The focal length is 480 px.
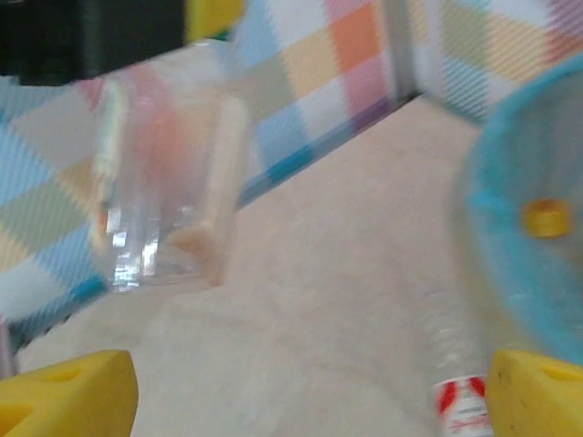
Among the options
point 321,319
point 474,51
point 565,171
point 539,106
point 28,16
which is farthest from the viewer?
point 474,51

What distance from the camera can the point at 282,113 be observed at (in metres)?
0.739

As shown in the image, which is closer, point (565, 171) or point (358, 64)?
point (565, 171)

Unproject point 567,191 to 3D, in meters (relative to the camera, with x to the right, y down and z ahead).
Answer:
(0.201, -0.020, 0.340)

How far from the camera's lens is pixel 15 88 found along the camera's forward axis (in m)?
0.529

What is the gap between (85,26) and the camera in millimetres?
149

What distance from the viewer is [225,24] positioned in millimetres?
177

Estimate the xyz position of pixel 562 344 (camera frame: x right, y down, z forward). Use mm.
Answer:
(108, 50, 187)

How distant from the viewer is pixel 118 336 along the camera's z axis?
61.6cm

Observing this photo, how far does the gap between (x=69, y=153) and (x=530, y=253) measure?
558 mm

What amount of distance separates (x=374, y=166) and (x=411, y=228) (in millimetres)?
134

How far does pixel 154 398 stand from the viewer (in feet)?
1.780

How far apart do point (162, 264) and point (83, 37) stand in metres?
0.100

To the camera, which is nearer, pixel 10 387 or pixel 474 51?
pixel 10 387

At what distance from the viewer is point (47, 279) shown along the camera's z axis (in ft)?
2.252

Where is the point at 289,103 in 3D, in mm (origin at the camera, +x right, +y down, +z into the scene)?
(-2, -179, 736)

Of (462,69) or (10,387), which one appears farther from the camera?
(462,69)

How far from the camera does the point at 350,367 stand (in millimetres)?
504

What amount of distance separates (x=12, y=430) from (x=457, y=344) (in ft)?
1.577

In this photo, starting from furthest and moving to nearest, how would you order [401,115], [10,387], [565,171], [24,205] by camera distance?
[401,115] > [24,205] > [565,171] > [10,387]

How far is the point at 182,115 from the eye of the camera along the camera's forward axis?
0.198 m

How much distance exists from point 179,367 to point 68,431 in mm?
518

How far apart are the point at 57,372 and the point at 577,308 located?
186 millimetres
